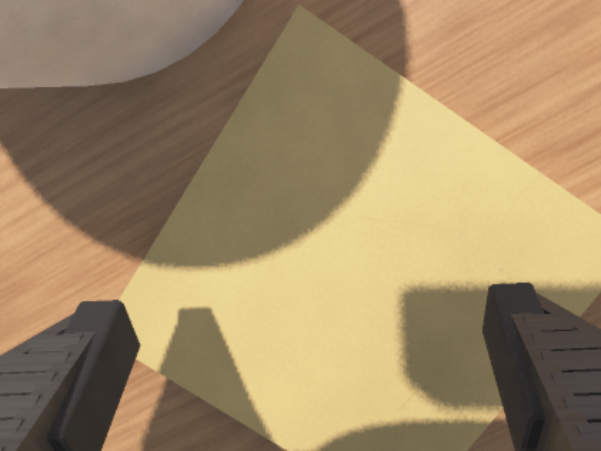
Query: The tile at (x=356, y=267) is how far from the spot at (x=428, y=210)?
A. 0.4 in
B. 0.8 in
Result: B
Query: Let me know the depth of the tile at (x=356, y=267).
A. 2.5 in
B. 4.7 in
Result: B
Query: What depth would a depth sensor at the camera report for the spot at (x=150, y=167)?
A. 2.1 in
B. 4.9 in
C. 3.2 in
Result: B
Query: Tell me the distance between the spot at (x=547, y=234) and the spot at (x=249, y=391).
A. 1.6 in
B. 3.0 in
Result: B
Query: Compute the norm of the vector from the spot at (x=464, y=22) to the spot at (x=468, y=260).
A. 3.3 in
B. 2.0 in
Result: B
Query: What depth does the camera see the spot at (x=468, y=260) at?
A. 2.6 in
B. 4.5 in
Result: B
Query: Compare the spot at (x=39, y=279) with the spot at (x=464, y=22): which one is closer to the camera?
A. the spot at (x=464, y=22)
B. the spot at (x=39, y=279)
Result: A
